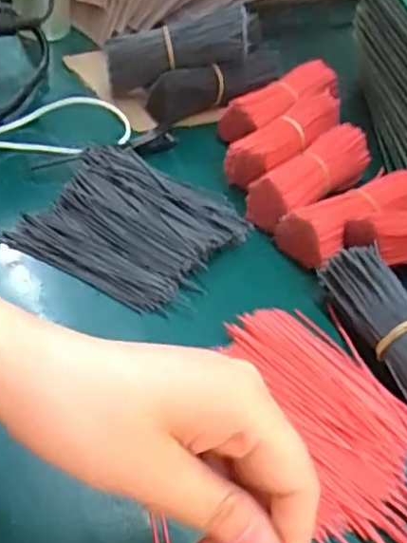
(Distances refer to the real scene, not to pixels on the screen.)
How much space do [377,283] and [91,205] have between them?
0.651 ft

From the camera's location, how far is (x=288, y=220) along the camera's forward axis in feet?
1.40

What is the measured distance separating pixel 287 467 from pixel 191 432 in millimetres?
33

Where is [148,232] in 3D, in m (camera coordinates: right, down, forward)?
(-0.038, -0.023, 0.414)

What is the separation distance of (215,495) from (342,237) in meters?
0.26

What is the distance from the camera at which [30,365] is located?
0.600 feet

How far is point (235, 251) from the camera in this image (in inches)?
17.12

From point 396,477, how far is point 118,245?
225 millimetres

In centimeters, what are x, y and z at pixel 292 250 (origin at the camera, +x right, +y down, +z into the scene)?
(6.0, -1.1, 42.7)

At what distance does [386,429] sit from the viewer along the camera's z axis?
12.28 inches

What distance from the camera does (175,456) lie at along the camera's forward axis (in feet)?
0.60

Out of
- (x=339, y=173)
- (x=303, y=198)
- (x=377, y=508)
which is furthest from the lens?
(x=339, y=173)

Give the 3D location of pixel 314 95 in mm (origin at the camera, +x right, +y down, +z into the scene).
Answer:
(89, -137, 540)

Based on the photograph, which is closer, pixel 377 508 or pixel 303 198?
pixel 377 508

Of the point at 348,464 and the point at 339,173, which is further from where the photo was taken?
the point at 339,173

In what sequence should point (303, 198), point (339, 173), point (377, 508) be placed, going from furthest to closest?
1. point (339, 173)
2. point (303, 198)
3. point (377, 508)

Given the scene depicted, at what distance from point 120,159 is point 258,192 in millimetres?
104

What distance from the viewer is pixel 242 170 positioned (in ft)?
1.58

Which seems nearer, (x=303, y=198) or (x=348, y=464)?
(x=348, y=464)

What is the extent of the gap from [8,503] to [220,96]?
0.40 meters

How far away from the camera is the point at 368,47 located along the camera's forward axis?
0.58 m

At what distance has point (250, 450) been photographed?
182mm

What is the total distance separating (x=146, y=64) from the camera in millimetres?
547
